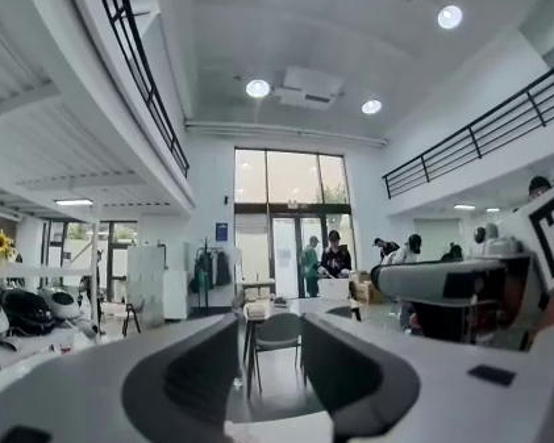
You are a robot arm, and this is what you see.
Input: how far away is the surface at (308, 229) from the camera in this shot
Use m.
Output: 5.47 meters.
Input: Does the surface at (161, 285) sit beyond the 5.1 meters mark from the camera?
Output: No.
Input: I'd like the distance from the camera to the surface at (104, 213). Use m.
Output: 4.17 meters.
Input: Give the depth of the surface at (105, 251) relative to the camera. Use m.
Output: 4.12 meters.
Input: If you measured from the camera, would the surface at (415, 154) or the surface at (167, 304) be closer?
Output: The surface at (167, 304).
Input: Looking at this photo, what's the depth of the surface at (399, 57) (m)?
Output: 3.43 meters.
Input: Say how far the surface at (308, 229) is from the surface at (161, 285). Use m.
Output: 3.92 meters.
